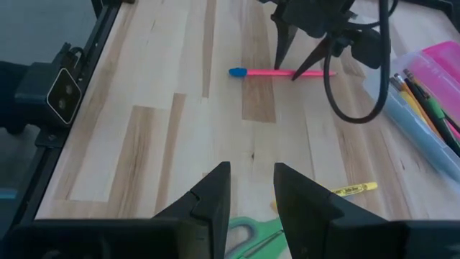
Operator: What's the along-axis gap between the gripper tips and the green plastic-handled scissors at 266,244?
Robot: 2.9 inches
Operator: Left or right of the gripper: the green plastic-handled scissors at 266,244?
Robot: right
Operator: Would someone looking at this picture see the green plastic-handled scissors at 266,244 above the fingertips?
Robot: no
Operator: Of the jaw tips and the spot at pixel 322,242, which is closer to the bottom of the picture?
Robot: the spot at pixel 322,242
